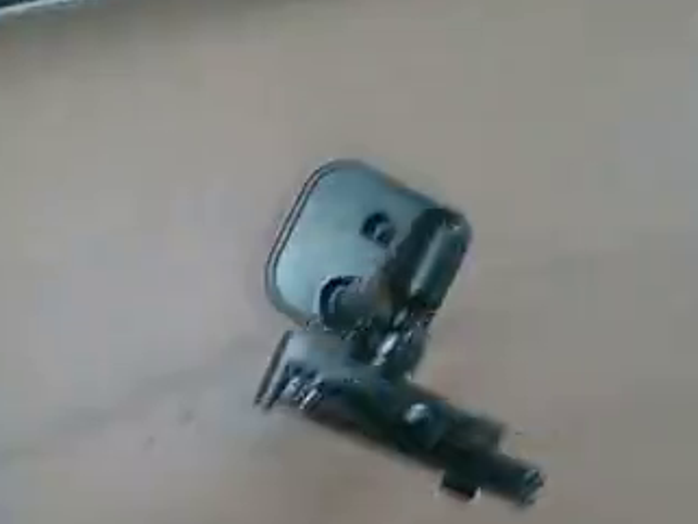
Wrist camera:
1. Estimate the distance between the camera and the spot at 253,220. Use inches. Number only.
24.6
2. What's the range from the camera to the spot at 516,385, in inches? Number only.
24.9
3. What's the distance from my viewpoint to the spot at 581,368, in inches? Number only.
25.2
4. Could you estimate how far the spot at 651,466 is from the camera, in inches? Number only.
25.0
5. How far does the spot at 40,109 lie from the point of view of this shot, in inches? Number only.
24.2
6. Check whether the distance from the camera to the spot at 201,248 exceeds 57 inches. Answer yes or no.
no
